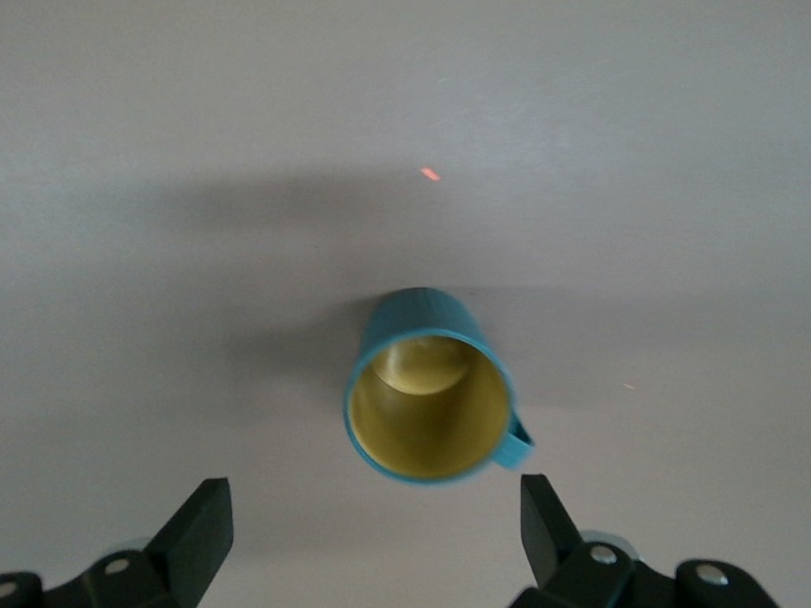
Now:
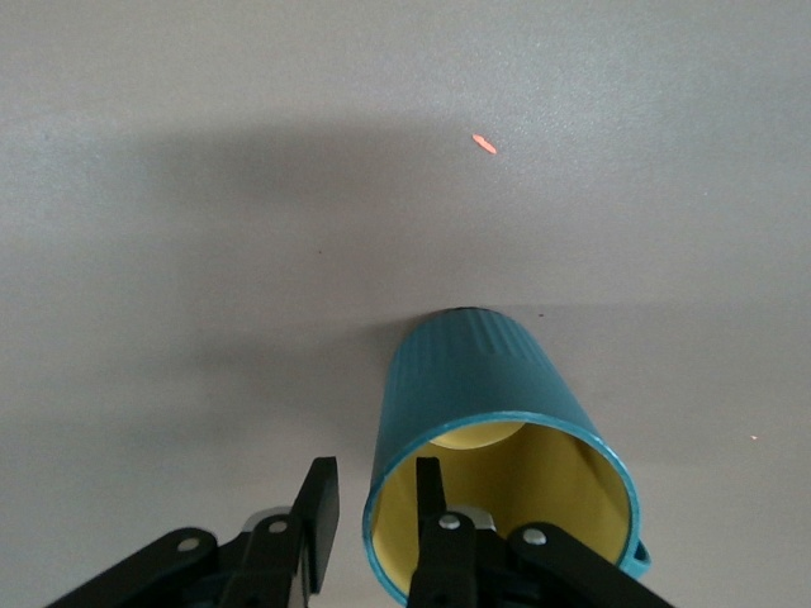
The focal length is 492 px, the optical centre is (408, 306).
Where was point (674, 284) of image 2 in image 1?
[565, 272]
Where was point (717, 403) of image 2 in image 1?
[602, 360]
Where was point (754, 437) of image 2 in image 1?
[630, 387]
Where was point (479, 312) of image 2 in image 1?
[427, 289]
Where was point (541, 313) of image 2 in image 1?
[473, 292]
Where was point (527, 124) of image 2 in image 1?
[459, 162]
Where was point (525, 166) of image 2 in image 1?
[458, 190]
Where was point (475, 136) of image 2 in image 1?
[424, 169]
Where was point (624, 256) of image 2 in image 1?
[528, 252]
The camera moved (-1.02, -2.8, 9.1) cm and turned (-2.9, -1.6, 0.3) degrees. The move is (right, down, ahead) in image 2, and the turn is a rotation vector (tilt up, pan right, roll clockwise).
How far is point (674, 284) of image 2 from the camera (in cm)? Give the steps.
Match in image 1: (565, 272)
Lens distortion: small
With the camera's turn undone = (565, 272) rotated by (2.9, 1.6, -0.3) degrees = (581, 246)
Disparity in x = 581 - 674 = -93 px
Pixels from centre = 581 - 408 = 173 px
Depth = (focal length * move right - pixels from centre * move ahead) / disparity = (492 * (-1.02) - 173 * 9.1) / (-93) = (-501.84 - 1574.3) / (-93) = -2076.14 / (-93) = 22.3 cm
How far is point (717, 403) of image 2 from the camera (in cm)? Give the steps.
Match in image 1: (602, 360)
Lens distortion: small
With the camera's turn undone = (602, 360) rotated by (2.9, 1.6, -0.3) degrees = (617, 334)
Disparity in x = 617 - 717 = -100 px
Pixels from centre = 617 - 408 = 209 px
Depth = (focal length * move right - pixels from centre * move ahead) / disparity = (492 * (-1.02) - 209 * 9.1) / (-100) = (-501.84 - 1901.9) / (-100) = -2403.74 / (-100) = 24.0 cm
